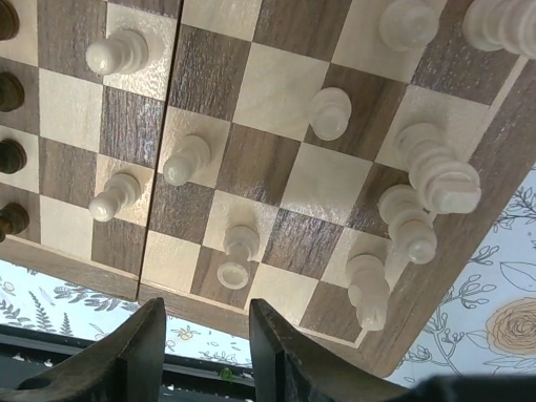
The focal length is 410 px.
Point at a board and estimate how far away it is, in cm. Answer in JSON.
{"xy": [252, 58], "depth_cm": 15.5}
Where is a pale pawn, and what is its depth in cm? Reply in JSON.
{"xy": [122, 191], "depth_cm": 18.4}
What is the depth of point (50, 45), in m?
0.17
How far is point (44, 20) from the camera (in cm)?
16.4
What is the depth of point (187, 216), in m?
0.20
